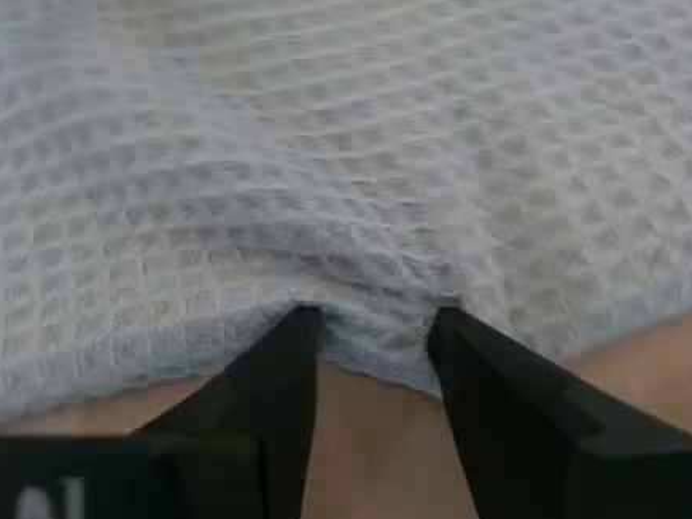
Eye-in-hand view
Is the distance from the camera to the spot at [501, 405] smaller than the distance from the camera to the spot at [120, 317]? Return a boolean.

true

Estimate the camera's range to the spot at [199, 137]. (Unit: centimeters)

12.1 cm

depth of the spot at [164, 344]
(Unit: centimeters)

11.2 cm

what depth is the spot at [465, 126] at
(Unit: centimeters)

13.2 cm

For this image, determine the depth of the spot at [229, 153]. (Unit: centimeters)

12.0 cm

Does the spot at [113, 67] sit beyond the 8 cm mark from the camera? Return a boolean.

true

